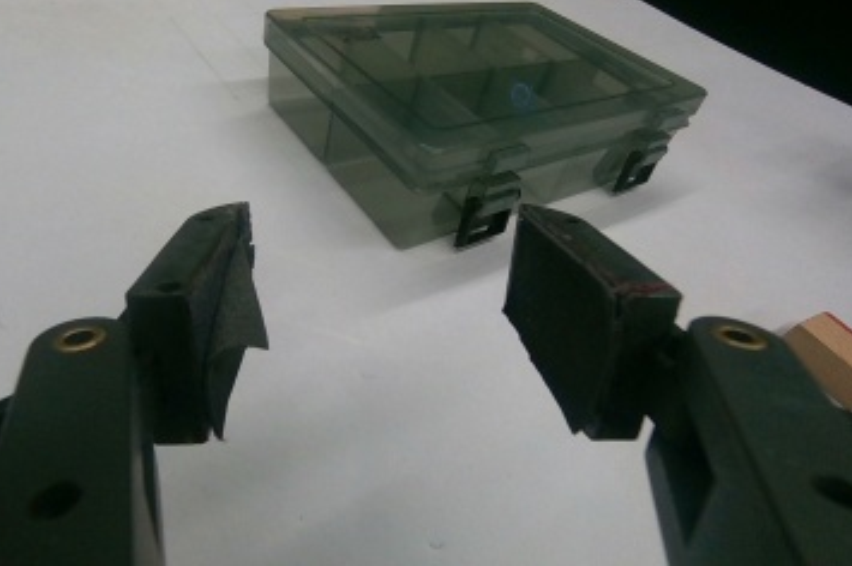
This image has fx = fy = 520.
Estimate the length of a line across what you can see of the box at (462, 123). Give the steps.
Physical size ≈ 20.7 cm
Opposite edges: (294, 130), (690, 115)
Apparent size = √((690 − 294)² + (130 − 115)²) = 396 px
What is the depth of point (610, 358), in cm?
8.0
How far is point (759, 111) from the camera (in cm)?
42.8
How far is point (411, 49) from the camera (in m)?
0.296
